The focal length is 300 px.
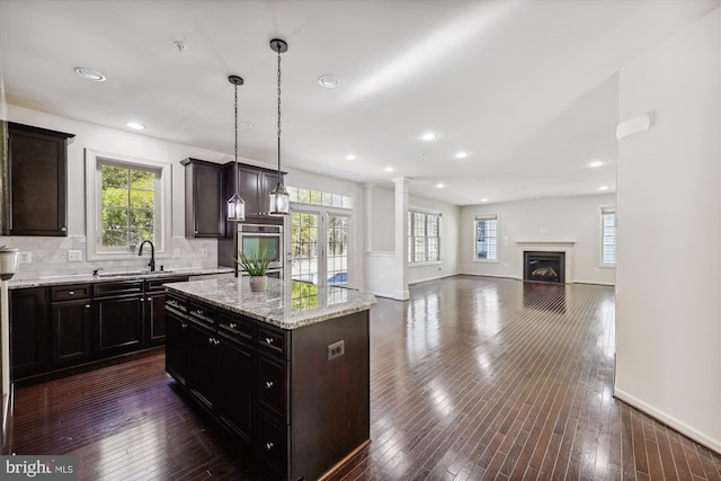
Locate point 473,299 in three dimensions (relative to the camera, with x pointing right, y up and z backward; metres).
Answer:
(2.57, -1.33, -6.77)

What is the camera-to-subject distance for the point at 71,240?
11.6 ft

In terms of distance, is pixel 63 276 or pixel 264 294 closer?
pixel 264 294

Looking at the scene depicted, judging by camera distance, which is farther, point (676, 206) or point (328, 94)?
point (328, 94)

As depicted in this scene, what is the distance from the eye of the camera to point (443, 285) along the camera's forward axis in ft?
29.0

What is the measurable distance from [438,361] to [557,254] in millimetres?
8167

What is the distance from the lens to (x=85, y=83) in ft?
8.98

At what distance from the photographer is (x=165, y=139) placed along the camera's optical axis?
4.22 metres

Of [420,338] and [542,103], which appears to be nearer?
[542,103]

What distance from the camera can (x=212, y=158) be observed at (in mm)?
4801

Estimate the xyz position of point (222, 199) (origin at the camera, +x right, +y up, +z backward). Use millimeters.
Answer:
(-2104, 618, -4551)

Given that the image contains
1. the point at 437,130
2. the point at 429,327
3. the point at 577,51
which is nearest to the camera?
the point at 577,51

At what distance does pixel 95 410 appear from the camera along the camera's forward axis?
2365mm

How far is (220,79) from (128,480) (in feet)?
9.67

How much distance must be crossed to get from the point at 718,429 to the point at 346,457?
7.76ft

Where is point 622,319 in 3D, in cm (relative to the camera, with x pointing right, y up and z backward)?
(218, -66, -249)

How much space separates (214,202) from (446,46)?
374cm

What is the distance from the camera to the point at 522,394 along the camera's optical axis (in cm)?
259

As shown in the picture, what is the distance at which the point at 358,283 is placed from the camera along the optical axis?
7.34 meters

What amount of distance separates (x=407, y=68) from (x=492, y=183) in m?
5.59

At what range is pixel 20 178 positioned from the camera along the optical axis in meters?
3.02

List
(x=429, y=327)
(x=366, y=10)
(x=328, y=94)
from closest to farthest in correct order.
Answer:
(x=366, y=10) → (x=328, y=94) → (x=429, y=327)

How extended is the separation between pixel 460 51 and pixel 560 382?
3.02m
